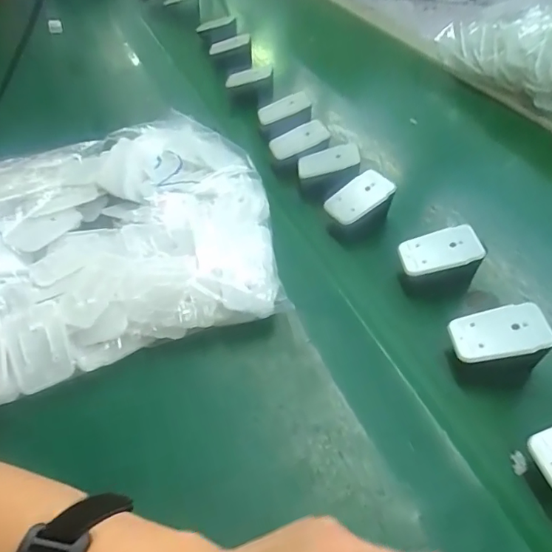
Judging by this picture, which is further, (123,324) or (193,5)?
(193,5)

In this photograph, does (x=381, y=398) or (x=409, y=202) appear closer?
(x=381, y=398)

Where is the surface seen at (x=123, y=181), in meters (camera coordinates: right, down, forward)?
(-0.160, -0.099, 0.512)

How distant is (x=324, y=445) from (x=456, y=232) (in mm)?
222

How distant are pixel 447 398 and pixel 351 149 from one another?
0.28 meters

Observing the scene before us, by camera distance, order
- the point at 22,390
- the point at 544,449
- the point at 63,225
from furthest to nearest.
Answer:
the point at 63,225
the point at 22,390
the point at 544,449

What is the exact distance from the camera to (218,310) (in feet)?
1.29

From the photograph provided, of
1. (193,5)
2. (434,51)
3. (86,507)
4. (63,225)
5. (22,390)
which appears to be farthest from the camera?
(193,5)

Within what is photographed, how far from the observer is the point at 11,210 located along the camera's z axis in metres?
0.46

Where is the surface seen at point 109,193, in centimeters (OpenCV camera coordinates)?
(-17.5, -8.6, 51.3)

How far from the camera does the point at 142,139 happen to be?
1.721 feet

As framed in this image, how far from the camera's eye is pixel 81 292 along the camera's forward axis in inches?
15.44

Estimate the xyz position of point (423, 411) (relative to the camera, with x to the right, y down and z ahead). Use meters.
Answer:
(0.104, 0.096, 0.345)

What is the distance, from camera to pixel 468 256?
16.40 inches

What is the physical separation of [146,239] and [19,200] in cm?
14.0

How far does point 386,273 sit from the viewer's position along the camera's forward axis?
0.46 m

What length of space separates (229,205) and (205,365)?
0.16 meters

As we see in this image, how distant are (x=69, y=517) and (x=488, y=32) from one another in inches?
28.34

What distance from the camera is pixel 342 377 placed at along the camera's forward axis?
37.4cm

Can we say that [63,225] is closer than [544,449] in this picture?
No

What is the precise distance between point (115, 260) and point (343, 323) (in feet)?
0.67

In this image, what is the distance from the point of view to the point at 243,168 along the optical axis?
50.2cm

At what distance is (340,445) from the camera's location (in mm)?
335
